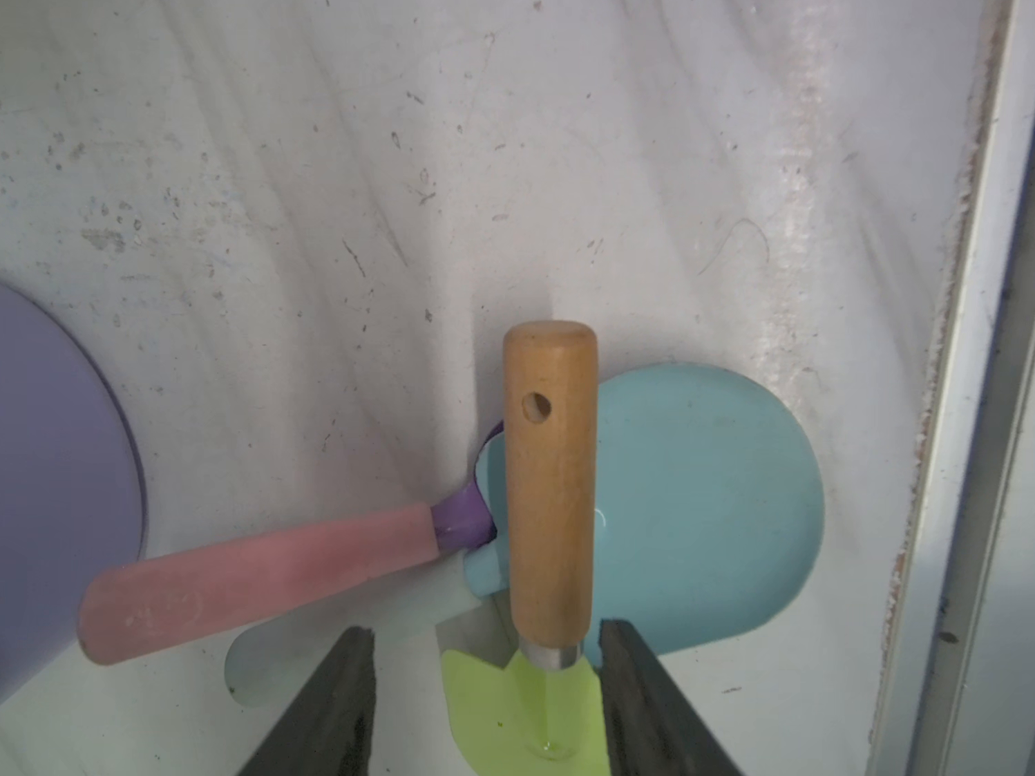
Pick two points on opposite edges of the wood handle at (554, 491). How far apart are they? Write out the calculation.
Physical span ≈ 2.1 cm
Edge pixels: (506, 491), (595, 491)
Span in the image = 595 - 506 = 89 px
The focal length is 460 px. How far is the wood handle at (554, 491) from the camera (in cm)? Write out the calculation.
Depth = focal length · physical span / span in the image = 460 · 2.1 / 89 = 10.9 cm
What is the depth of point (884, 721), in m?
0.147
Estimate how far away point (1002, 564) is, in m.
0.130
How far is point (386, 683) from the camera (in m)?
0.185
